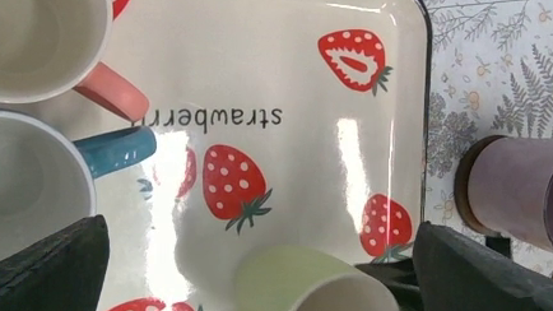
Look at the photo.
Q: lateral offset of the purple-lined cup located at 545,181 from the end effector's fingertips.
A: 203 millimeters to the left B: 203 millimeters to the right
B: 203 millimeters to the right

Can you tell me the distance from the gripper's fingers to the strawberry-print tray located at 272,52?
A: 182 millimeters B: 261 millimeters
B: 261 millimeters

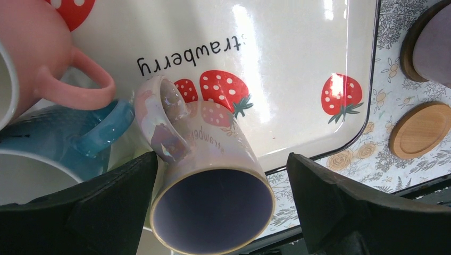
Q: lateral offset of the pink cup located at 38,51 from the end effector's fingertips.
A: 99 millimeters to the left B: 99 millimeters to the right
A: 99 millimeters to the left

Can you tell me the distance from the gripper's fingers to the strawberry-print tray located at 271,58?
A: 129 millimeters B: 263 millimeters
A: 129 millimeters

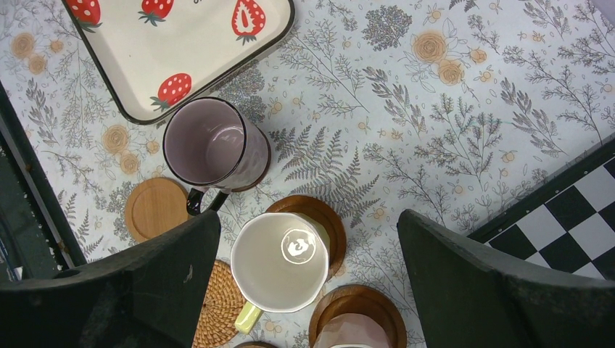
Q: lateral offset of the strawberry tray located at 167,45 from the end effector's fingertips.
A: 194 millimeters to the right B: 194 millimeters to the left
B: 194 millimeters to the left

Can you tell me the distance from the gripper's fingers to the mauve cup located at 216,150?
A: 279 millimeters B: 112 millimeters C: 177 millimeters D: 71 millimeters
A: 279 millimeters

